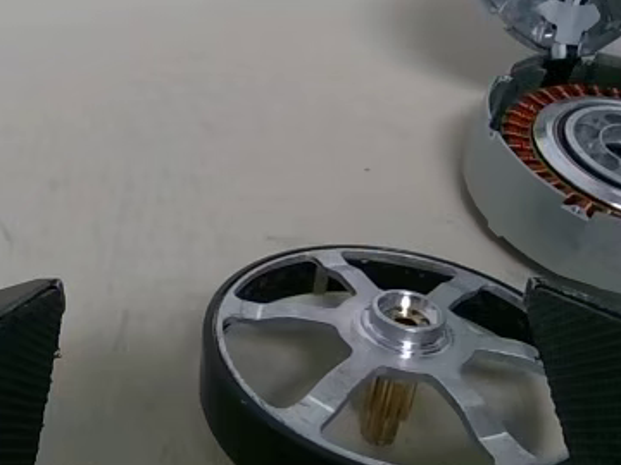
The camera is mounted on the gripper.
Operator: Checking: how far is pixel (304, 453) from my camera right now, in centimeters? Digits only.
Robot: 12
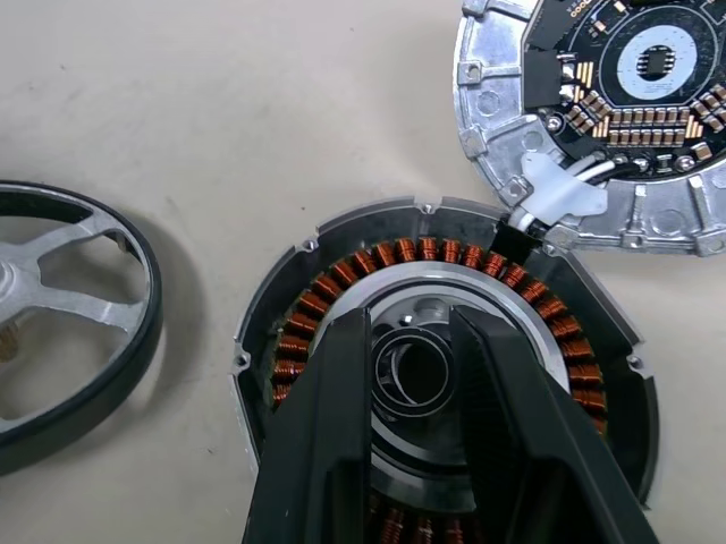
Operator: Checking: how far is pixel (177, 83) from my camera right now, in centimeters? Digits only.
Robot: 19
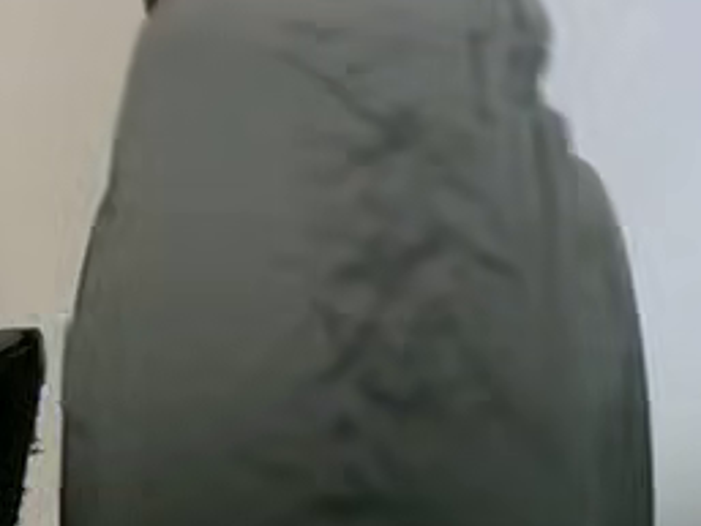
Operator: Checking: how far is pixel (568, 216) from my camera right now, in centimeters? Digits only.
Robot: 8
